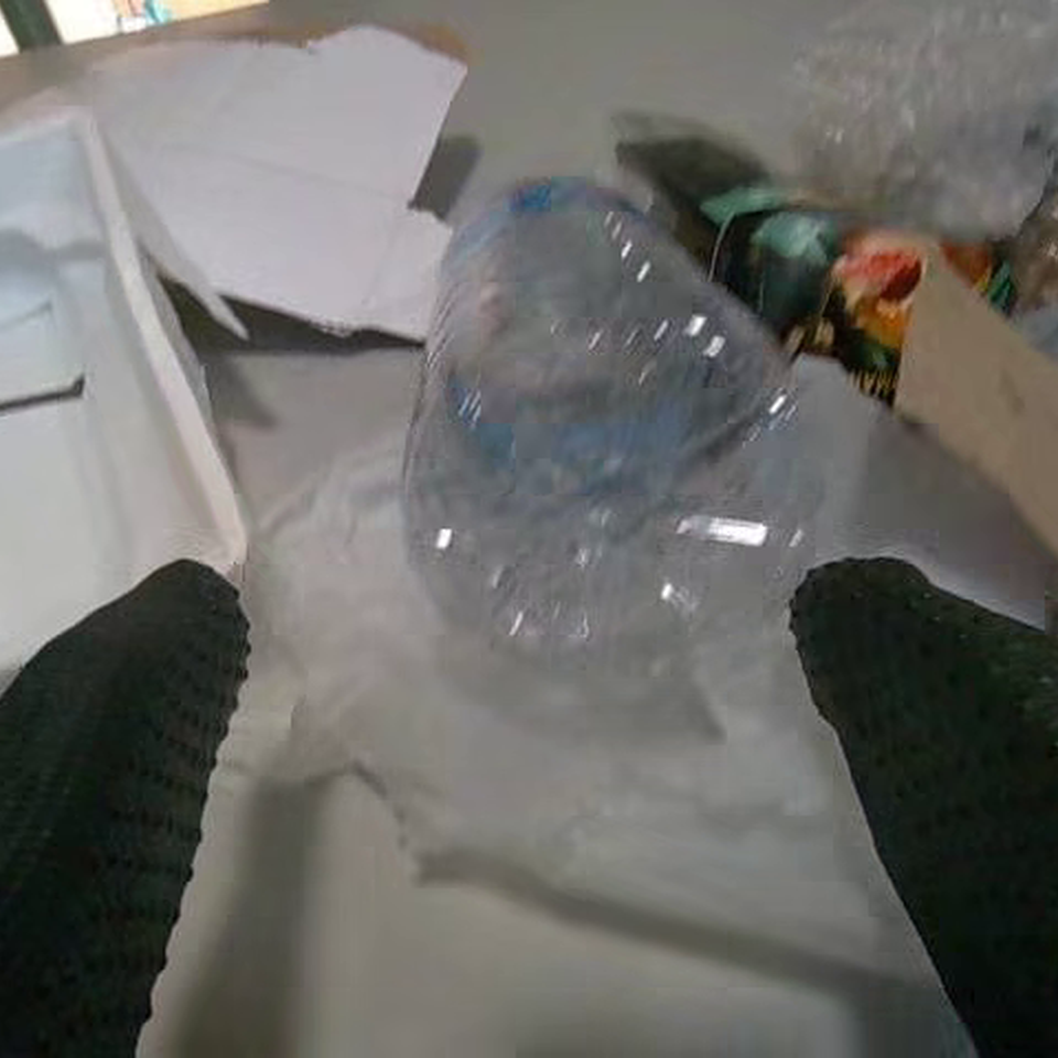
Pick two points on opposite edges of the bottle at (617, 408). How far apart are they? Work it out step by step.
Actual size: about 6.8 cm
Opposite edges: (591, 657), (639, 215)
Size in the image = sqrt((639 - 591)^2 + (657 - 215)^2) = 445 px
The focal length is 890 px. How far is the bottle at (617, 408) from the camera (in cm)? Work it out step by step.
Distance from the camera = focal length * actual size / size in the image = 890 * 6.8 / 445 = 13.6 cm
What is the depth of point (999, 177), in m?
0.16
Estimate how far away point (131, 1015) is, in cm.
7.0
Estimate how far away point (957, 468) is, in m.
0.11
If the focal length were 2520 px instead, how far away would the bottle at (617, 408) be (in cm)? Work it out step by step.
Distance from the camera = focal length * actual size / size in the image = 2520 * 6.8 / 445 = 38.5 cm
